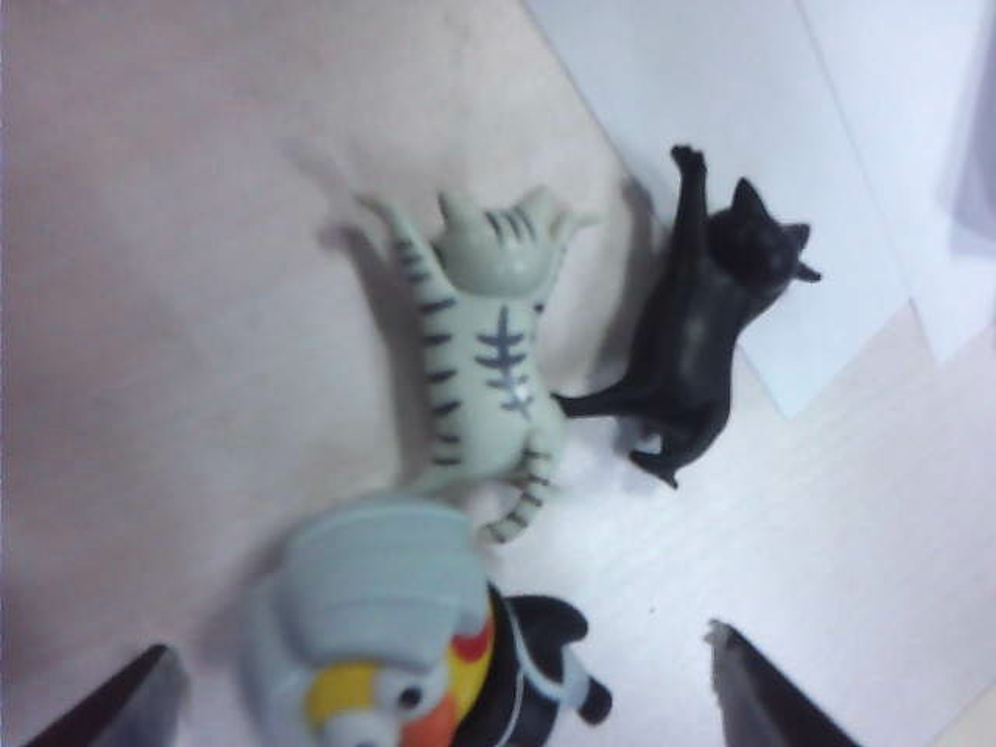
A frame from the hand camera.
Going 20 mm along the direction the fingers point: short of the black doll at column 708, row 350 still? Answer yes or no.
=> yes
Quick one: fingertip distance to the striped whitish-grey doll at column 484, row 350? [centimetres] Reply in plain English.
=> Straight-line range from the fingertips to the striped whitish-grey doll at column 484, row 350: 4.5 cm.
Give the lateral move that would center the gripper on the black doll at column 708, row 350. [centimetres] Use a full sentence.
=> Measured left/right from the fingertips, the black doll at column 708, row 350 sits 4.4 cm to the right.
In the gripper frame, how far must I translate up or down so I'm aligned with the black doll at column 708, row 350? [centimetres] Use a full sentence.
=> The TCP, moving up or down in the tool frame to center on the black doll at column 708, row 350, needs to go 2.2 cm up.
